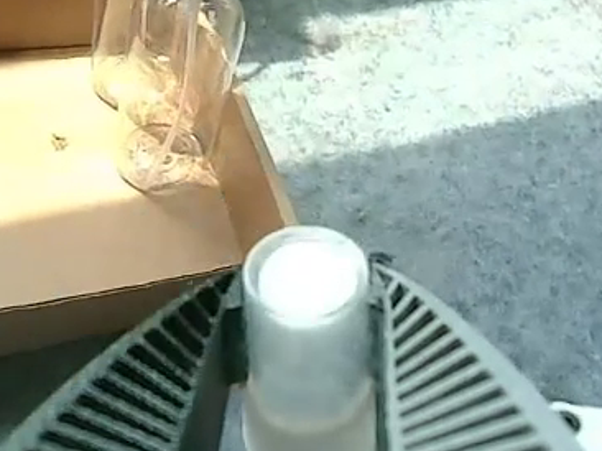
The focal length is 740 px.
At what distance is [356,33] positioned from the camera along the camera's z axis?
40.9cm

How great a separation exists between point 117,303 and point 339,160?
0.470ft

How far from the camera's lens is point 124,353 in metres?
0.11

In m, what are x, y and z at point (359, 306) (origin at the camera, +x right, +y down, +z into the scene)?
(0.009, 0.013, 0.122)

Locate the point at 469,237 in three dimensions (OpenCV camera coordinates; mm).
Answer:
(79, 6, 350)

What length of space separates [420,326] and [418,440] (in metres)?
0.02

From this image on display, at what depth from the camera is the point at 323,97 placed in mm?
375

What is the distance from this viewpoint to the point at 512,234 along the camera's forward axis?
35.9cm

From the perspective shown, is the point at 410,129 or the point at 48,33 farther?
the point at 410,129

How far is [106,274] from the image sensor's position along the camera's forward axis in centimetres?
28.7

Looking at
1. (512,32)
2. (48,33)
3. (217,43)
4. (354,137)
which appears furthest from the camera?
(512,32)

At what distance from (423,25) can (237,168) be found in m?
0.18

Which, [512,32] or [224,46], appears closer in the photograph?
[224,46]

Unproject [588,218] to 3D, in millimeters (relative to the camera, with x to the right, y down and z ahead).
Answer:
(145, -4, 380)

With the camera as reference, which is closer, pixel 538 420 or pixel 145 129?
pixel 538 420

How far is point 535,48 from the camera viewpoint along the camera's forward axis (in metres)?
0.45

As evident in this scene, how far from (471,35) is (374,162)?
131mm

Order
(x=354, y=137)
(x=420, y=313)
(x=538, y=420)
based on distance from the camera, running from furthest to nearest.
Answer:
(x=354, y=137)
(x=420, y=313)
(x=538, y=420)

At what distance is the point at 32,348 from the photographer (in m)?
0.26

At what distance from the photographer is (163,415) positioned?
100 millimetres

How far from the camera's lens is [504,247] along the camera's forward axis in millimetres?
353

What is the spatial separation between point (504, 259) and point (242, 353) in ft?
0.80

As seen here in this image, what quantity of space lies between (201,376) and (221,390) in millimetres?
11
